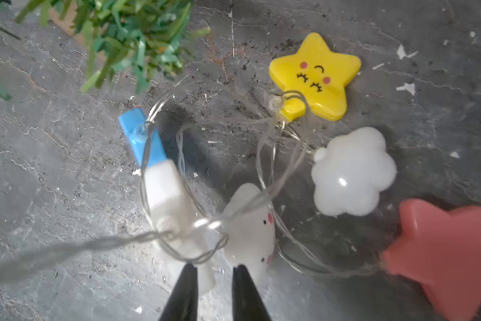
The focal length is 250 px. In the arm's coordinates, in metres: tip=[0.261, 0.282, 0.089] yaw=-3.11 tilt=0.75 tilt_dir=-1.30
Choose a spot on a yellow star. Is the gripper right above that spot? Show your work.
Yellow star: pixel (315, 72)
Going straight down, the gripper lands at: (241, 247)
Offset right in the image: about 0.052 m
Offset up in the image: about 0.105 m
Image right, in the arm's axes = (cos(yaw), sin(yaw)) = (cos(-3.11), sin(-3.11)) = (-1.000, -0.032)
Image up, in the arm's axes = (-sin(yaw), cos(yaw)) = (0.032, -1.000)
Move = offset right * image right + offset up * image up = 0.052 * (-1.000, -0.032) + 0.105 * (0.032, -1.000) = (-0.049, -0.107) m
New position = tip + move = (0.261, 0.282) + (-0.049, -0.107) = (0.212, 0.175) m
Length of the move = sqrt((-0.049)^2 + (-0.107)^2) = 0.118 m
Lined up (within 0.02 m)? 0.118 >= 0.02, so no
